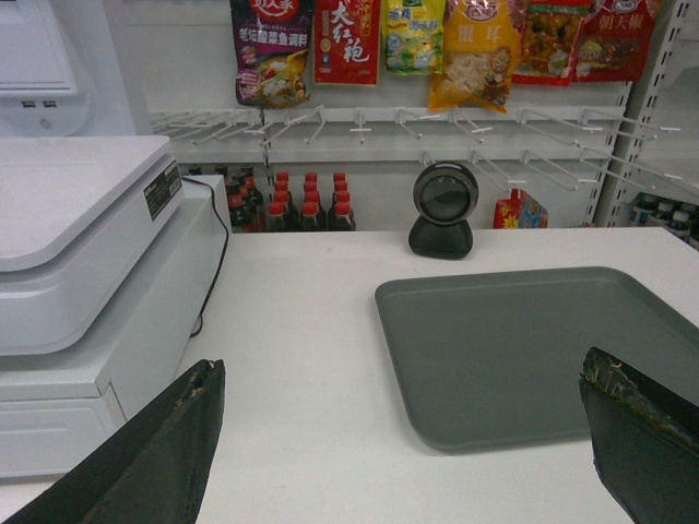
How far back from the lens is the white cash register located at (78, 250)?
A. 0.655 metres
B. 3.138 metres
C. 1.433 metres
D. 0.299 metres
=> D
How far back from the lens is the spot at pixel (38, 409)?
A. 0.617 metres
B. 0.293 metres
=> B
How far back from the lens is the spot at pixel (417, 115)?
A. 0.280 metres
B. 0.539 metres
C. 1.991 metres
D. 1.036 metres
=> D
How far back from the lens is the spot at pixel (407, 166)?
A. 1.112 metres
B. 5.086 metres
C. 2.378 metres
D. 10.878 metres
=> A
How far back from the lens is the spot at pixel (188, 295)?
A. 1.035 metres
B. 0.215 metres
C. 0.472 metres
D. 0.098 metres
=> C
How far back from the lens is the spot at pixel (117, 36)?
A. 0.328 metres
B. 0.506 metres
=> B
